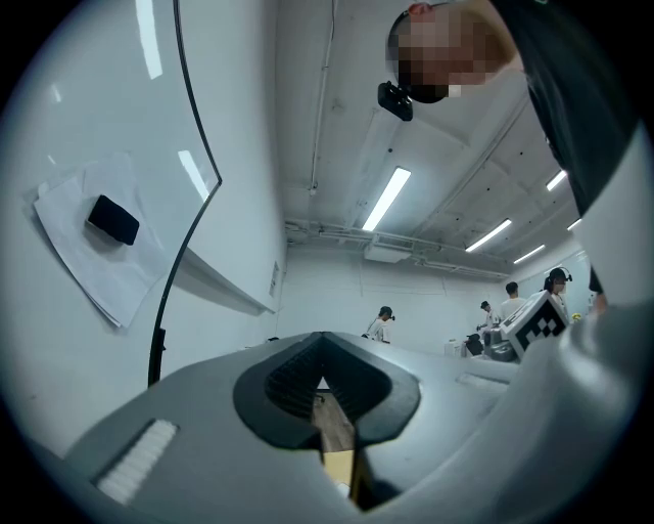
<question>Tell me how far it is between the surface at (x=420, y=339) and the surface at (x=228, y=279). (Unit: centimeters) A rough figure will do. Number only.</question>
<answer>412</answer>
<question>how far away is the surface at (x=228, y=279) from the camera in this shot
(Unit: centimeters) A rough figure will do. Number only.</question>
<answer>99</answer>
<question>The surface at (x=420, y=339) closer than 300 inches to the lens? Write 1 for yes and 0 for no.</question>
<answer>1</answer>
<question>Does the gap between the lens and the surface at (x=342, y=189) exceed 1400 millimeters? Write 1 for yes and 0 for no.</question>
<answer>1</answer>
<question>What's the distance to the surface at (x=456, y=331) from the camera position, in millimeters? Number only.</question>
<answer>3369</answer>
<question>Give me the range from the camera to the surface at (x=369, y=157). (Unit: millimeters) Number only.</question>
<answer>1934</answer>
